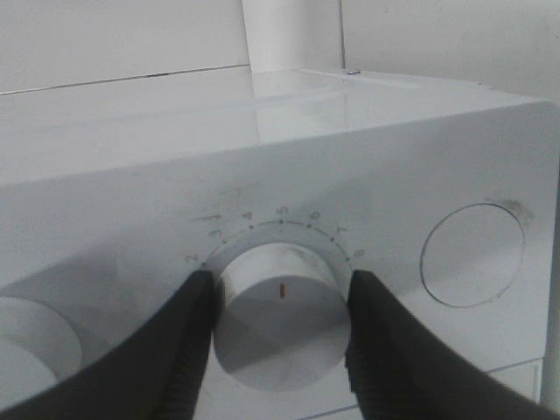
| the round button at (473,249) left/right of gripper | Right. |
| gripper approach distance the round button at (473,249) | 1.0 cm. |
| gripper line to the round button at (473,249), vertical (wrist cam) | 1.2 cm up. |
